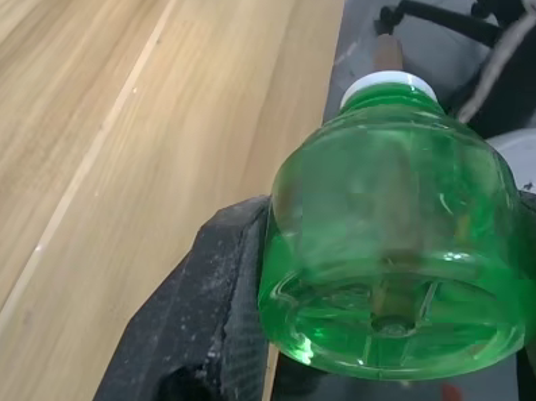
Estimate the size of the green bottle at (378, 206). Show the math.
Real size ≈ 5.7 cm
Edge pixels: (354, 84), (414, 379)
Size in pixels = √((414 − 354)² + (379 − 84)²) = 301 px
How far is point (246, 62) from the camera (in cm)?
29.2
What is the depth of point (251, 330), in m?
0.074
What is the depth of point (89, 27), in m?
0.268
